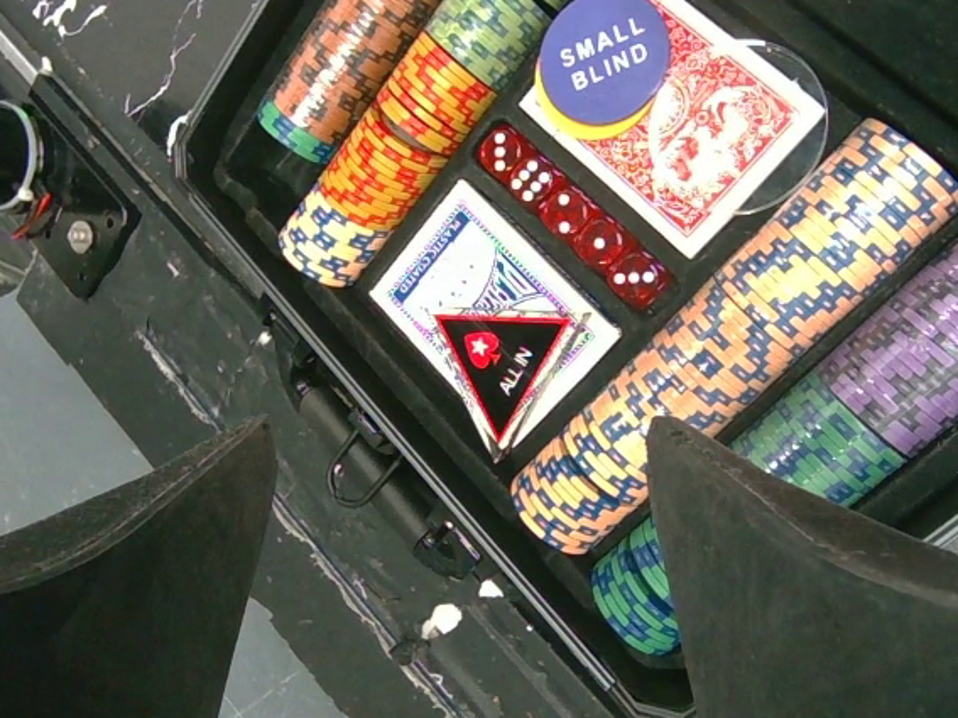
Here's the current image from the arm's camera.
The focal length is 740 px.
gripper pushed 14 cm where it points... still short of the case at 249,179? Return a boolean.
true
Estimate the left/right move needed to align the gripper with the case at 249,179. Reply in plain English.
The left-right offset of the case at 249,179 with respect to the end effector is 9.7 cm to the left.
